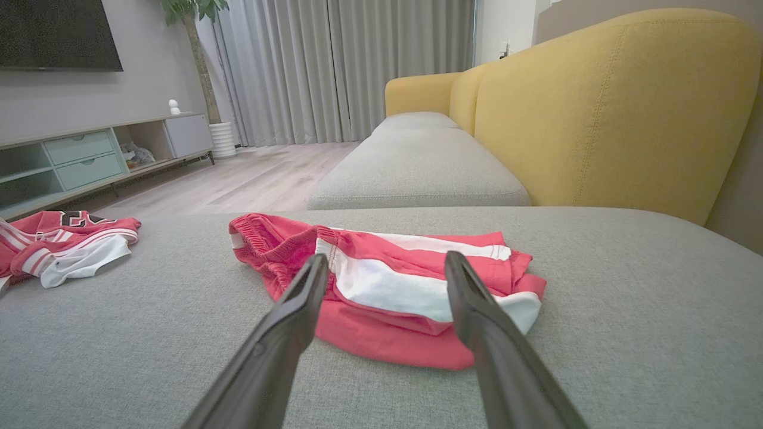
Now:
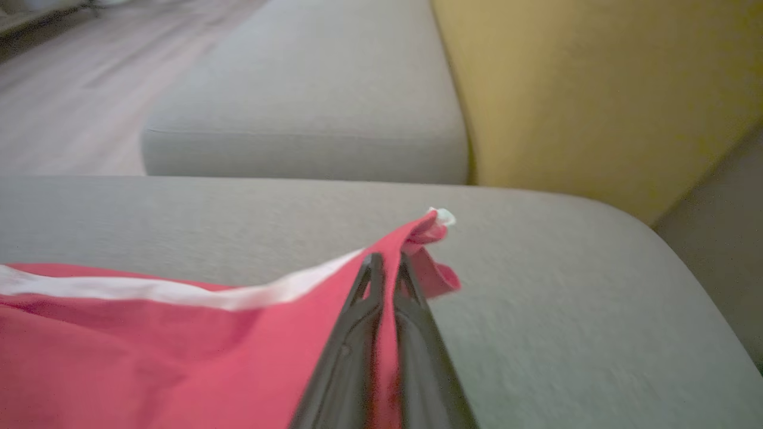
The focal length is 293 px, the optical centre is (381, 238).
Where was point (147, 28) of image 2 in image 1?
[252, 170]
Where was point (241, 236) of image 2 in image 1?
[425, 213]
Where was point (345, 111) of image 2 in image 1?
[447, 180]
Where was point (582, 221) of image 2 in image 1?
[628, 208]
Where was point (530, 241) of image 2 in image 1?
[598, 212]
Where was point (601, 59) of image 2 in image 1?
[611, 127]
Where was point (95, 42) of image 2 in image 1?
[213, 178]
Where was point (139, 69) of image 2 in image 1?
[250, 193]
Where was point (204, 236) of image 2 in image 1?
[404, 214]
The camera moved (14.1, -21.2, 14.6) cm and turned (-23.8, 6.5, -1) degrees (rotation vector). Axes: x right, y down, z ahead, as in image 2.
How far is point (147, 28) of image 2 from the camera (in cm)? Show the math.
In image 1: (252, 170)
Lens distortion: too large to triangulate
Depth by eye ≈ 182.2 cm
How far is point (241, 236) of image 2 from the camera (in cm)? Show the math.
In image 1: (425, 213)
Lens distortion: small
With the camera's turn undone = (425, 213) rotated by (23.8, -6.5, 1) degrees = (396, 79)
Shift in y = 79 - 236 = -157 px
Pixels from centre = 79 - 238 = -159 px
Depth = (focal length · move down - pixels from centre · move ahead) / shift = (293 · (-21.2) - (-159) · 14.6) / (-157) = (-6211.6 - (-2321.4)) / (-157) = -3890.2 / (-157) = 24.8 cm
